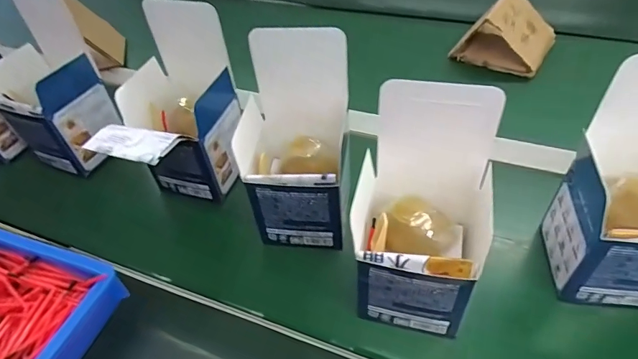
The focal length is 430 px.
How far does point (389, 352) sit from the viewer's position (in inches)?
18.26

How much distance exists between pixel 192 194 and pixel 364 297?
0.758ft

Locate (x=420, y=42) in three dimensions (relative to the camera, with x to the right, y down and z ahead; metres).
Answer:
(0.156, -0.210, 0.653)

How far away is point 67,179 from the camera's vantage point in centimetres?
66.0

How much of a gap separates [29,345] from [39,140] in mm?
254

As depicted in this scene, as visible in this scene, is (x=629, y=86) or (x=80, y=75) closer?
(x=629, y=86)

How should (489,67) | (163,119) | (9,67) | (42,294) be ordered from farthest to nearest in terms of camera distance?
1. (489,67)
2. (9,67)
3. (163,119)
4. (42,294)

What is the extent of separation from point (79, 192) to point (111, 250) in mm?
171

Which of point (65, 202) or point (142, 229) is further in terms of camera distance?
point (142, 229)

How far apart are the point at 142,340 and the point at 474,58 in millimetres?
529

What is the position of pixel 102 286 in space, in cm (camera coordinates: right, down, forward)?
(-17.4, 8.6, 34.1)

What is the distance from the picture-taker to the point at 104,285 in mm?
341

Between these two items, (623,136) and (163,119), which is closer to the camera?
(623,136)

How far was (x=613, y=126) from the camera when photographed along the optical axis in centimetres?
31.2

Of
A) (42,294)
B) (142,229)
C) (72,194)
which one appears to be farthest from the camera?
(142,229)

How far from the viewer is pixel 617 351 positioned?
36.9 cm

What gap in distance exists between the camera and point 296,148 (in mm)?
381

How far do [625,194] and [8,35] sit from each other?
2.113ft

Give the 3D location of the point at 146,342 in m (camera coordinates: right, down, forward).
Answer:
(-0.146, 0.139, 0.361)

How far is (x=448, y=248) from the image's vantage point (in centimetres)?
32.4

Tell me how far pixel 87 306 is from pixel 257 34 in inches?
10.00

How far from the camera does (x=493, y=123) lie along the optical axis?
0.28m

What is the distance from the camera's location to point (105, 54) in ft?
2.08
